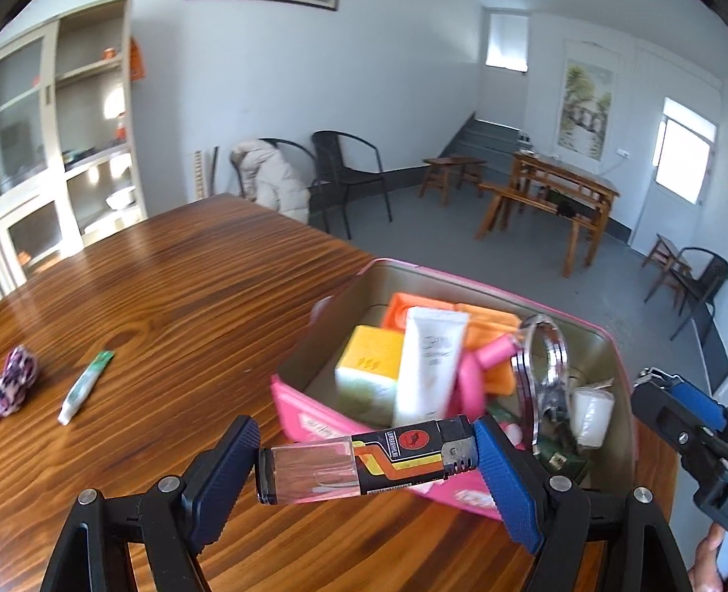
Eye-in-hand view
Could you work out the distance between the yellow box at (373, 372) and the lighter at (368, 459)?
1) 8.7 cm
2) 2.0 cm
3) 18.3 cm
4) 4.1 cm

1

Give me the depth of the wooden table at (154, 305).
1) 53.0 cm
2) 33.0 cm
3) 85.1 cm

2

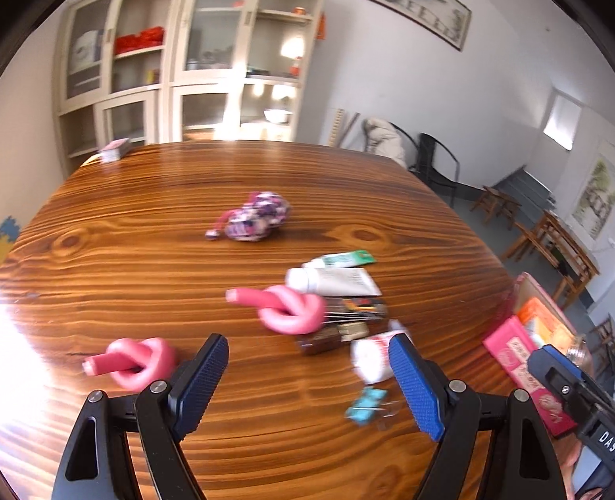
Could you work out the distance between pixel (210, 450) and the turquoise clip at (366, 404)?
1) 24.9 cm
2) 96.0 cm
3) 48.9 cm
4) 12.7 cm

4

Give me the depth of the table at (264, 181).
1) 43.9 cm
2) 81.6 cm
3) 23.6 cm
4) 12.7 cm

1

